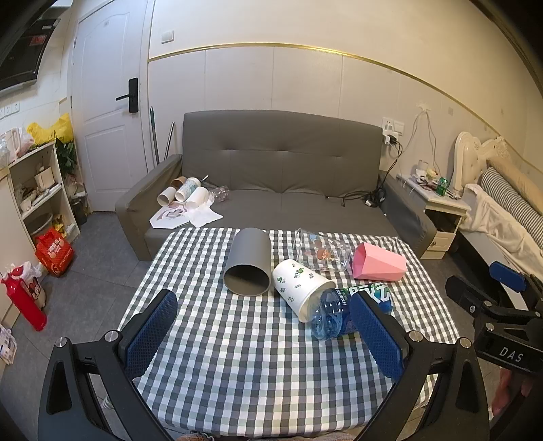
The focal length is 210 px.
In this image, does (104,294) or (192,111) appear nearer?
(104,294)

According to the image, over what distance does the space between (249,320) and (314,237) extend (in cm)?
16.9

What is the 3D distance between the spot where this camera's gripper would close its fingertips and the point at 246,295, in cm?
20.2

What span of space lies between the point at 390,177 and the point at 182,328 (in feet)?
4.213

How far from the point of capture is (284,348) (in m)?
0.248

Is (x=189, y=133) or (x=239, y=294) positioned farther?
(x=189, y=133)

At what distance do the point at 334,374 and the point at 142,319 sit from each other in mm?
245

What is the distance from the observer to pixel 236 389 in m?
0.196

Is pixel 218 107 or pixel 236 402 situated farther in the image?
pixel 218 107

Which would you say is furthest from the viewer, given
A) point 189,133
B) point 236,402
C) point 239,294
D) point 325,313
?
point 189,133

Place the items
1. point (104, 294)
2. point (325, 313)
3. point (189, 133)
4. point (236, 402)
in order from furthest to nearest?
point (189, 133)
point (104, 294)
point (325, 313)
point (236, 402)

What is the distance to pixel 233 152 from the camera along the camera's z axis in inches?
42.59

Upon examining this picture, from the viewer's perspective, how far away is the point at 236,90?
39.07 inches

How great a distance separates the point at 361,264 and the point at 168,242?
15.44 inches

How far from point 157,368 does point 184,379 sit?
3.9 centimetres

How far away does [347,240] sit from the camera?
0.449 metres

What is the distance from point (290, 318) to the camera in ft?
0.947

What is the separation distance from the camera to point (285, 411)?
0.173 meters

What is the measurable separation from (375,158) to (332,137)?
292mm

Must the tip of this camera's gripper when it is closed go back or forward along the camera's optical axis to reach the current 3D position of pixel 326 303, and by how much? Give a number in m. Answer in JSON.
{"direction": "forward", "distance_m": 0.114}

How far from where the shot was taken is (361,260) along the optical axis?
1.117 ft

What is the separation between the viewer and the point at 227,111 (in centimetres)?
100.4

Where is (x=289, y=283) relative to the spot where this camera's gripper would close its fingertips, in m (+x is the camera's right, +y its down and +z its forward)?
(0.036, 0.036, 0.151)

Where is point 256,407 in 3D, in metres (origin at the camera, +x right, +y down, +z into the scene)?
(-0.008, 0.201, 0.177)

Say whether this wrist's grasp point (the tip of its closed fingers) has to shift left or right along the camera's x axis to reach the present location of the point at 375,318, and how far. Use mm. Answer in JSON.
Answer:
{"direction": "right", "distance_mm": 50}

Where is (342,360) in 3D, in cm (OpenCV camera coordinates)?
(10.6, 17.2, 22.7)

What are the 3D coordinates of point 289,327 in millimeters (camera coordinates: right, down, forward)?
(37, 136, 276)
